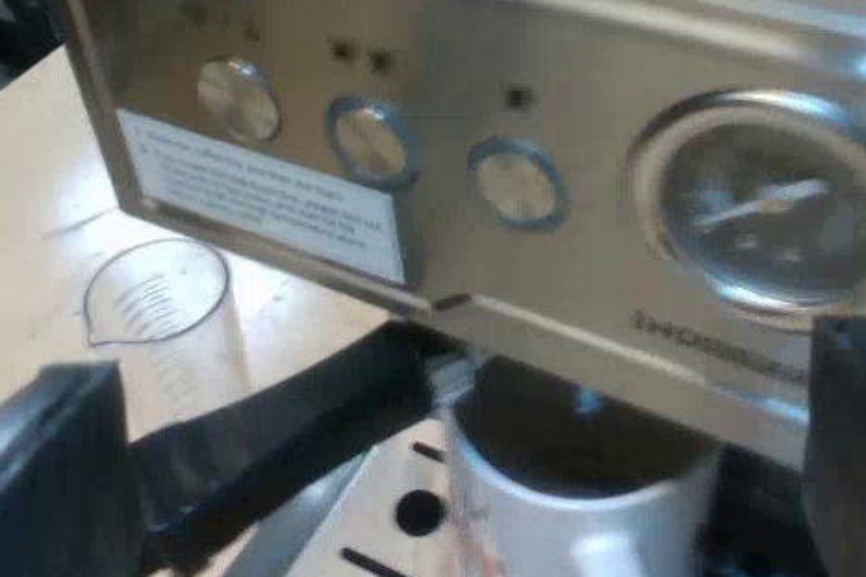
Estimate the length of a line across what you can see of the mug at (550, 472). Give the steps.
Real size: about 7.2 cm
Edge pixels: (449, 472), (716, 472)
Size in the image = 716 - 449 = 267 px
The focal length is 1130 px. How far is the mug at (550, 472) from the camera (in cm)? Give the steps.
Depth = focal length * real size / size in the image = 1130 * 7.2 / 267 = 30.5 cm
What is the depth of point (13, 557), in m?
0.082
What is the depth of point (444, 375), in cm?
26.9
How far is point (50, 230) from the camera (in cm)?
59.6
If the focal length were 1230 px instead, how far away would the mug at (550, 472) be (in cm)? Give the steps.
Depth = focal length * real size / size in the image = 1230 * 7.2 / 267 = 33.2 cm
